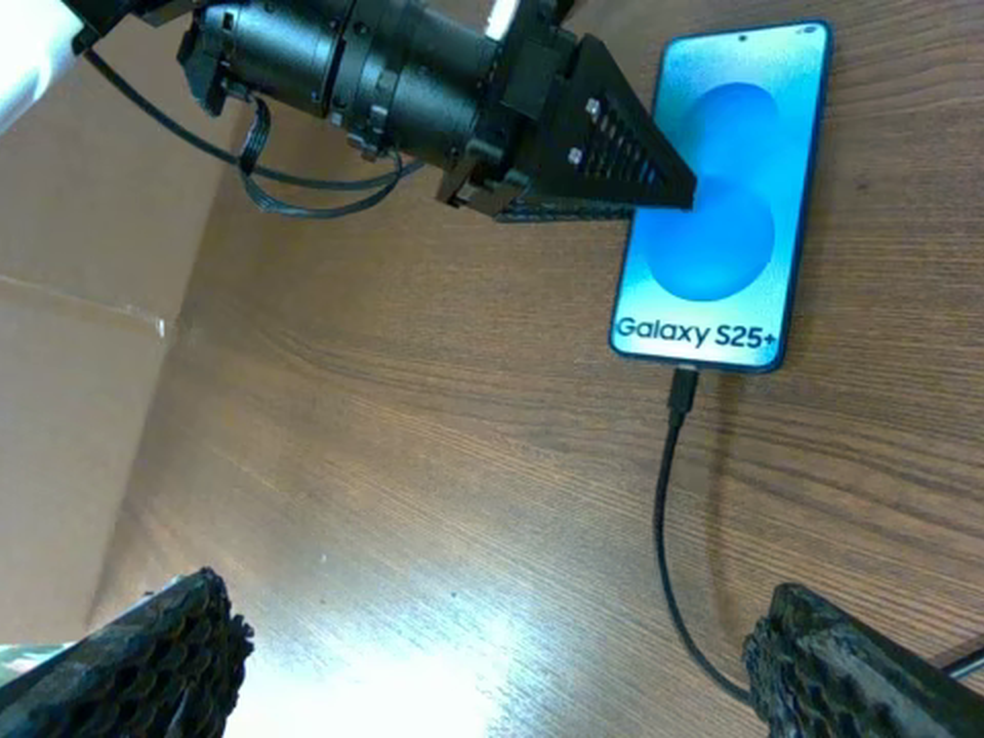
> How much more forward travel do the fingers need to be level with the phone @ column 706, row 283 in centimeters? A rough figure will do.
22 centimeters
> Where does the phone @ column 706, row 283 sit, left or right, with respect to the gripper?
right
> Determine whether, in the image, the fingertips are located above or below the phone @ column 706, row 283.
below
